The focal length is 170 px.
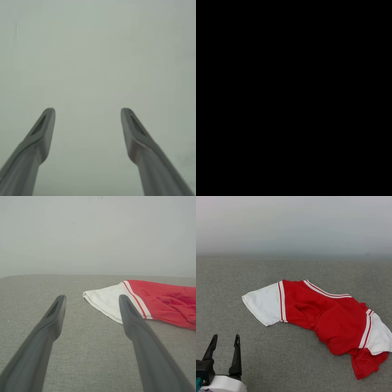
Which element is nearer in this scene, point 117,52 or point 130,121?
point 130,121

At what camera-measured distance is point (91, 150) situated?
23.46 inches

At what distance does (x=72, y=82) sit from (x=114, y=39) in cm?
20.4

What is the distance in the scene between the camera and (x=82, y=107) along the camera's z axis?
1.928ft

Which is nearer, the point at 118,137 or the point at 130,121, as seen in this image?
the point at 130,121

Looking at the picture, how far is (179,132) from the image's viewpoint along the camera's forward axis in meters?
0.589

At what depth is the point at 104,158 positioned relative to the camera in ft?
1.958

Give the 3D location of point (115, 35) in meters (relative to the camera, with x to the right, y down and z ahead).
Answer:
(0.059, -0.210, 0.573)

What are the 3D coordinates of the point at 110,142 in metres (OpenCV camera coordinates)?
(0.042, 0.161, 0.594)

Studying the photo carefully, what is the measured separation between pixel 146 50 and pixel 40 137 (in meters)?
0.560

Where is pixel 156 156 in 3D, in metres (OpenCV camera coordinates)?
(0.026, 0.026, 0.073)

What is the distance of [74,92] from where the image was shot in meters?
0.585

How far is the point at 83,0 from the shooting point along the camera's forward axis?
567mm

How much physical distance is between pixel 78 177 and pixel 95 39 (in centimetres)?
49.9

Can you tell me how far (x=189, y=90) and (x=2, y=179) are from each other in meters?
0.628

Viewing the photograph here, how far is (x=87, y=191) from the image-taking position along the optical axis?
605 millimetres

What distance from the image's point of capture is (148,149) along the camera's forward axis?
77 mm

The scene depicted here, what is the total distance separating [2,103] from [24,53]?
20.3 cm

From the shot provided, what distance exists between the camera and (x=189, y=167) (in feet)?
1.952

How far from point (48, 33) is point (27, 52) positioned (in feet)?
0.332
